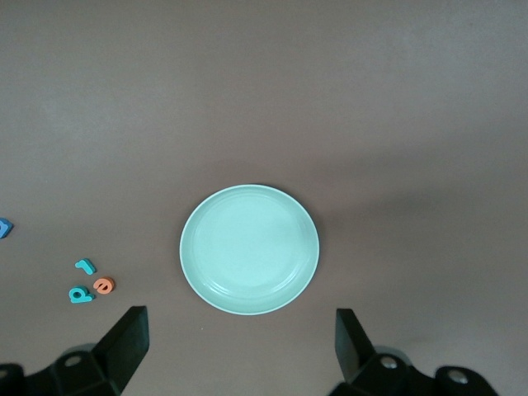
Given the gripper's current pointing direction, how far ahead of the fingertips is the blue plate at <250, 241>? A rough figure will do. 31 cm more.
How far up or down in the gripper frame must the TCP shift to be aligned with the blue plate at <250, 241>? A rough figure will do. It's 4 cm down.
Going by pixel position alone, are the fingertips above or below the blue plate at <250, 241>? The fingertips appear below the blue plate at <250, 241> in the picture.
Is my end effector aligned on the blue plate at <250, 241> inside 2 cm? No
